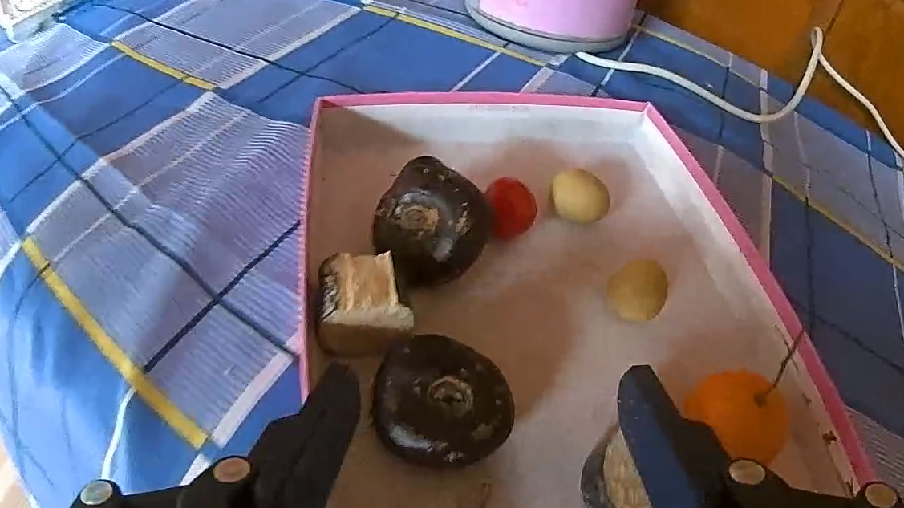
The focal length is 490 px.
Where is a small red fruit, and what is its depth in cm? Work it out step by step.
Position in the image: (512, 207)
Edge pixels: (506, 177), (519, 235)
Size in the image = √((519 − 506)² + (235 − 177)²) = 59 px
Real size ≈ 2.5 cm
Depth = focal length × real size ÷ size in the image = 490 × 2.5 ÷ 59 = 20.8 cm
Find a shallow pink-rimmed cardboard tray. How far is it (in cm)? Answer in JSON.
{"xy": [724, 215], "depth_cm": 21.8}
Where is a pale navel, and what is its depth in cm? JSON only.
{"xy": [443, 408], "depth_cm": 14.0}
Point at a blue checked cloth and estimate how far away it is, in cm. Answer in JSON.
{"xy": [187, 131], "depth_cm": 24.5}
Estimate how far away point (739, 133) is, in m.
0.33
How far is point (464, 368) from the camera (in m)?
0.15
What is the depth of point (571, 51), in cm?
35.8
